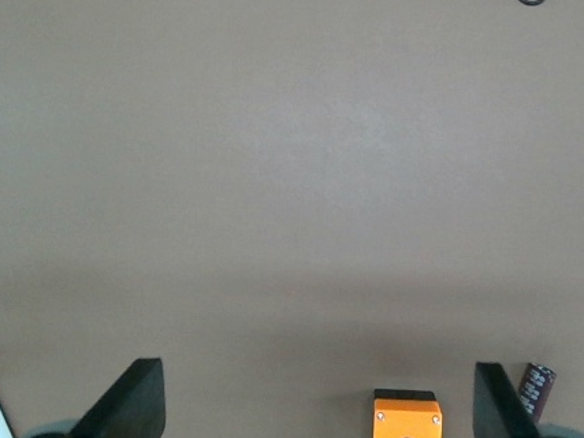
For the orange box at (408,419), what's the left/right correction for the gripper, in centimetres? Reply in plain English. The lateral offset of the orange box from the gripper fingertips is 6.6 centimeters to the right.
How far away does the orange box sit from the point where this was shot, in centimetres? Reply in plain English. The distance from the camera to the orange box comes out to 55.9 centimeters.
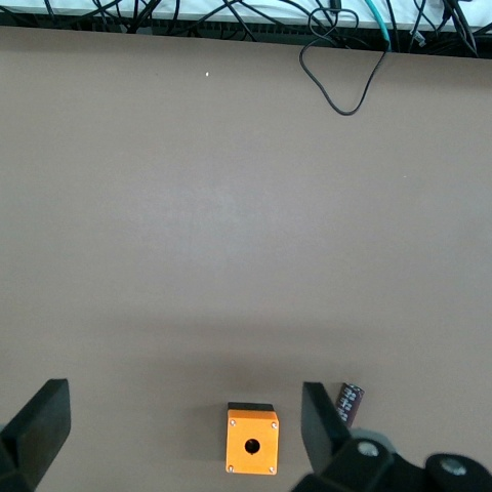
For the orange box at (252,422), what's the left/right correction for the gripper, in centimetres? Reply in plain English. The lateral offset of the orange box from the gripper fingertips is 6.6 centimeters to the right.
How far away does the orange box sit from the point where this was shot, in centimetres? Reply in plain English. The distance from the camera to the orange box comes out to 55.9 centimeters.
